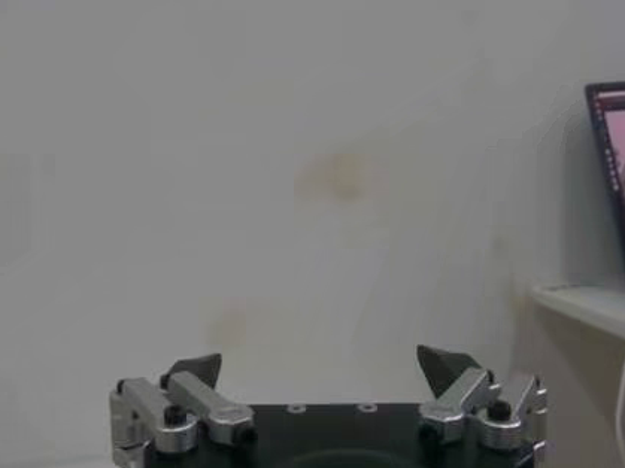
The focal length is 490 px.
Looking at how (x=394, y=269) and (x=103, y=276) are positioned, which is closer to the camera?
(x=103, y=276)

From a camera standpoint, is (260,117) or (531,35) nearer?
(260,117)

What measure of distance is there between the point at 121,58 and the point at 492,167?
18.66 inches

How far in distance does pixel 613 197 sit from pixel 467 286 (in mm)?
201

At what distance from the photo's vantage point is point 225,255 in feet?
1.955

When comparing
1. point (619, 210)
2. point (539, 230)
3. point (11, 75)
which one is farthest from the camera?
point (539, 230)

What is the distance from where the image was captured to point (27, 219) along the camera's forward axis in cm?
55.5

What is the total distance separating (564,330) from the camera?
67.0 centimetres

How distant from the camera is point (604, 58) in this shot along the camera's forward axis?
2.163 ft

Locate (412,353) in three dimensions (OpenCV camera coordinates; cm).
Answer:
(13.0, 15.8, 64.5)

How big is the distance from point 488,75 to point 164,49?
0.400 metres

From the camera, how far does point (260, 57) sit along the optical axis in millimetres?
585

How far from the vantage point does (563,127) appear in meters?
0.656

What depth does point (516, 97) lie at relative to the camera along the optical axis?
0.643 metres

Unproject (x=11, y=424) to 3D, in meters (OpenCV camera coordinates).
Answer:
(-0.363, 0.228, 0.569)

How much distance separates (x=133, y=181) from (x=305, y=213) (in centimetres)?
20.7

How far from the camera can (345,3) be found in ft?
1.958

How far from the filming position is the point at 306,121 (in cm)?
60.0

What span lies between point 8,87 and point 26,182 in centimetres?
10.7

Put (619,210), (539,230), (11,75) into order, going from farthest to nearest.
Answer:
(539,230) > (619,210) > (11,75)

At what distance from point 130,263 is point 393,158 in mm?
345

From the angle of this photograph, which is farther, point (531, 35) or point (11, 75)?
point (531, 35)

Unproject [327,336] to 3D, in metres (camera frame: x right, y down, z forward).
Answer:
(0.018, 0.130, 0.624)
